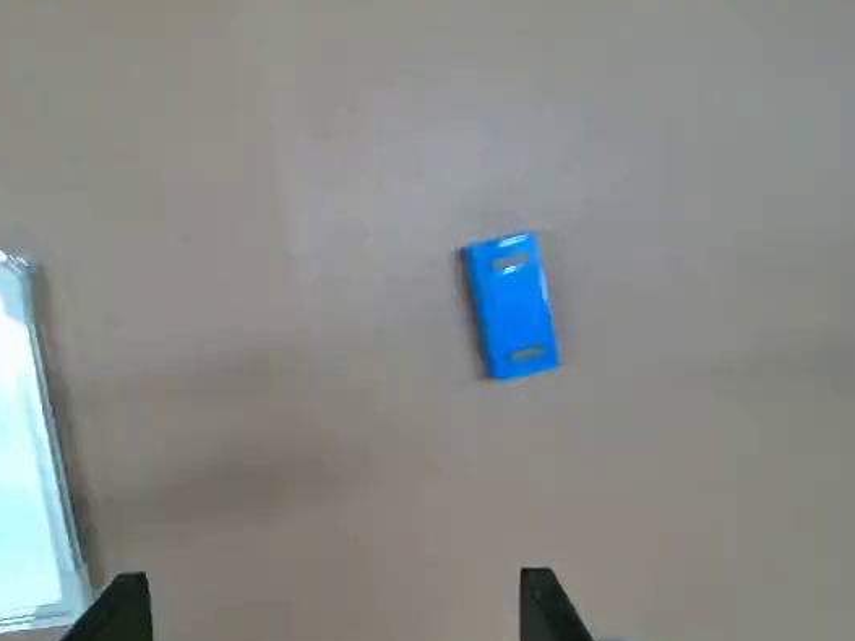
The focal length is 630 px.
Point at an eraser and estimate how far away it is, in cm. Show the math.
Position in the image: (510, 305)
Edge pixels: (497, 238), (524, 374)
Size in the image = sqrt((524 - 497)^2 + (374 - 238)^2) = 139 px
Physical size: about 10.8 cm
Distance from the camera = focal length * physical size / size in the image = 630 * 10.8 / 139 = 48.9 cm
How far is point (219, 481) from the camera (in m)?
0.52
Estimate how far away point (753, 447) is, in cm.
54.0
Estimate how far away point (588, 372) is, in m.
0.52
